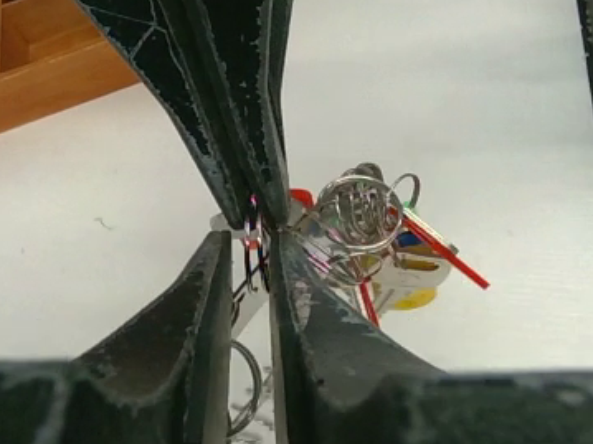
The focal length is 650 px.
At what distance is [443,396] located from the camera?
1.34 inches

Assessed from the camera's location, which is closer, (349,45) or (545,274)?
(545,274)

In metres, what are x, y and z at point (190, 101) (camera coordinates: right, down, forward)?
(-0.019, -0.022, 0.113)

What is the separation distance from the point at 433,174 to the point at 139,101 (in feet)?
0.743

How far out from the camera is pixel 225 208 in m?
0.138

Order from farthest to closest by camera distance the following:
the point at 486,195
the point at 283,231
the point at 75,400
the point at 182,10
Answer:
the point at 486,195
the point at 283,231
the point at 182,10
the point at 75,400

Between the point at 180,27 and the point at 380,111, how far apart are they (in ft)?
1.111

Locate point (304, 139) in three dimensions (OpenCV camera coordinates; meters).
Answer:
(0.005, -0.056, 0.430)

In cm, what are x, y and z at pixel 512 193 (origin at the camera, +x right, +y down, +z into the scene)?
(12.5, -1.7, 38.2)

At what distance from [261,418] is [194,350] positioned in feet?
0.899

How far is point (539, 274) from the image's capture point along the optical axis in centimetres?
35.6

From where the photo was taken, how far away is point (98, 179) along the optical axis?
0.447 m

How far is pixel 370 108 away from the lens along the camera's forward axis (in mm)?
432

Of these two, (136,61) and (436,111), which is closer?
(136,61)

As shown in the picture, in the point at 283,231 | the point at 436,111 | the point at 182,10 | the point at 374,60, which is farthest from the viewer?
the point at 374,60

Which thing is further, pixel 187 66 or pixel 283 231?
pixel 283 231

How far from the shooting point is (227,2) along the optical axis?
0.099 meters

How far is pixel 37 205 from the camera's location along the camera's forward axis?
44.6 cm

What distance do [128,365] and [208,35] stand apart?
5.4cm

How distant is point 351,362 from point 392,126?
35.6cm

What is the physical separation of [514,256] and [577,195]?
0.053 metres

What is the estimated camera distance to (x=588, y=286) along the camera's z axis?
1.141 ft

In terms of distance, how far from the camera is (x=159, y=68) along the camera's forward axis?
10.7cm
